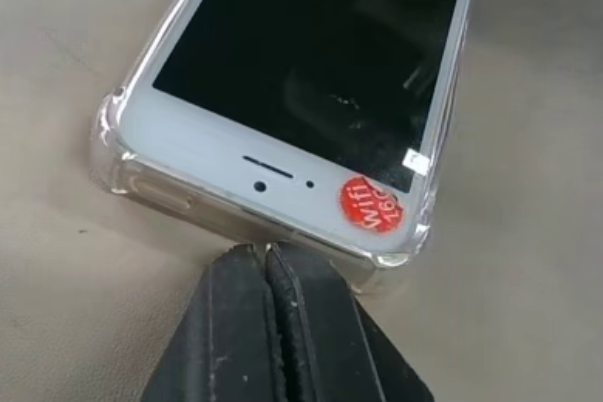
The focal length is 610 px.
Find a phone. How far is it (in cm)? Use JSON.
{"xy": [285, 99], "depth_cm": 11.4}
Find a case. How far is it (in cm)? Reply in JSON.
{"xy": [124, 170], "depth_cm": 10.3}
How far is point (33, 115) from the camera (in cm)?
11.2
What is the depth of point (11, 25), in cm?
12.2
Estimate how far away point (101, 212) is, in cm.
10.6
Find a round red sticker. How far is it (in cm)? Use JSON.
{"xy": [371, 207], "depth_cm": 10.6}
